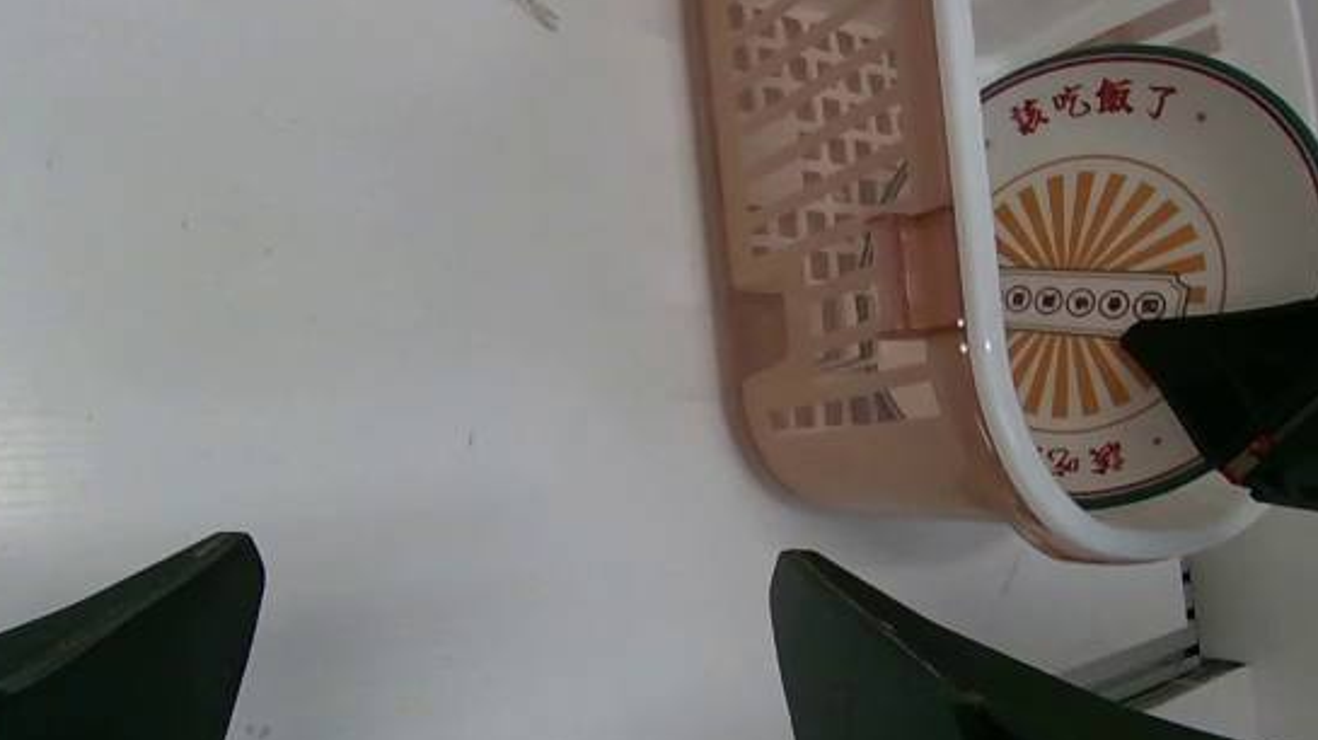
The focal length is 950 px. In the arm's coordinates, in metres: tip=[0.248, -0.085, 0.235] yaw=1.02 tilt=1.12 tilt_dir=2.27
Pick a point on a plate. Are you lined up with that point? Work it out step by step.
Plate: at (1154, 177)
Spot straight below the gripper: (190, 573)
Gap right in the image ~ 0.331 m
Gap up in the image ~ 0.164 m
Image right, in the arm's axes = (cos(yaw), sin(yaw)) = (cos(1.02), sin(1.02)) = (0.523, 0.852)
Image up, in the arm's axes = (-sin(yaw), cos(yaw)) = (-0.852, 0.523)
Move = gap right * image right + gap up * image up = 0.331 * (0.523, 0.852) + 0.164 * (-0.852, 0.523) = (0.033, 0.368) m
New position = tip + move = (0.248, -0.085) + (0.033, 0.368) = (0.281, 0.283) m
Distance to move = sqrt(0.033**2 + 0.368**2) = 0.369 m
Lined up (within 0.02 m)? 0.369 >= 0.02, so no
